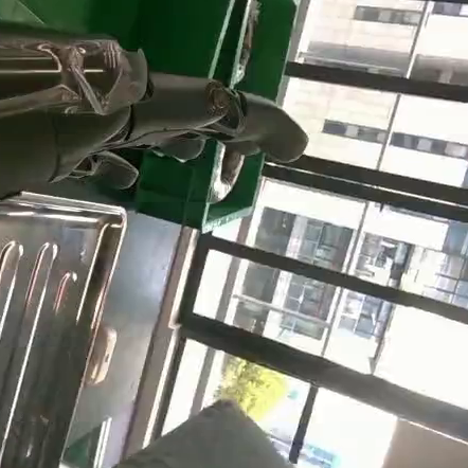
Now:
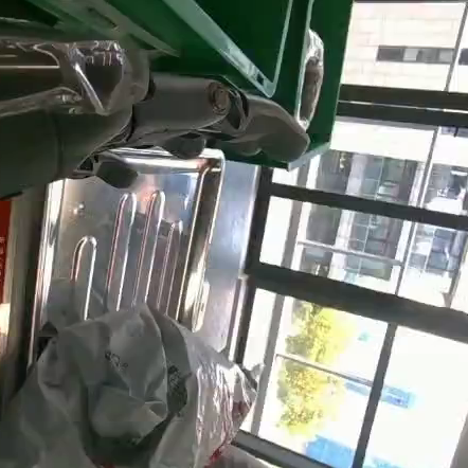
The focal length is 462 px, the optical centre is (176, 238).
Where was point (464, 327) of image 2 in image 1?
[382, 393]
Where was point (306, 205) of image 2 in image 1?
[244, 261]
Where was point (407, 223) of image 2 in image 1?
[338, 288]
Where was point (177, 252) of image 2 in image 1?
[69, 301]
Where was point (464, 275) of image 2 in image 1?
[389, 342]
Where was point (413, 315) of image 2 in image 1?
[336, 377]
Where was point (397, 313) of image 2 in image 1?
[321, 375]
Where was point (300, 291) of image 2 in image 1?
[230, 345]
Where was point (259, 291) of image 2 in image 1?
[190, 342]
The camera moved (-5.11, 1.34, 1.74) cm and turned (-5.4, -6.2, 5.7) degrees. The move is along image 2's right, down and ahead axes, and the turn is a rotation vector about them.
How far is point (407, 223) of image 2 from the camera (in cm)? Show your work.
Match in image 1: (338, 288)
Lens distortion: small
With the camera's turn undone = (338, 288) rotated by (5.4, 6.2, -5.7) degrees = (398, 226)
Disparity in x = 398 - 407 = -9 px, too small to triangulate
Depth by eye ≈ 257.0 cm
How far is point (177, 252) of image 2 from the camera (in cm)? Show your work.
Match in image 1: (69, 301)
Lens distortion: small
With the camera's turn undone = (69, 301) rotated by (5.4, 6.2, -5.7) degrees = (126, 264)
Disparity in x = 126 - 177 = -51 px
Pixels from centre = 126 - 176 = -50 px
Depth = (focal length * move right - pixels from centre * move ahead) / disparity = (462 * (-5.11) - (-50) * 1.74) / (-51) = (-2360.82 - (-87)) / (-51) = -2273.82 / (-51) = 44.6 cm
